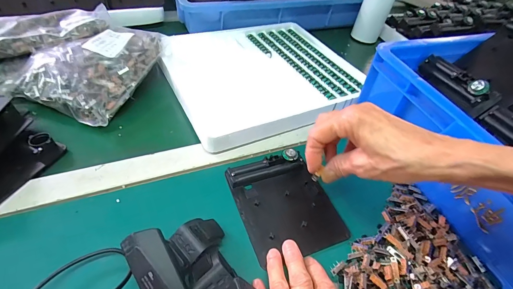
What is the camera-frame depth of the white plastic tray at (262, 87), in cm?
49.7
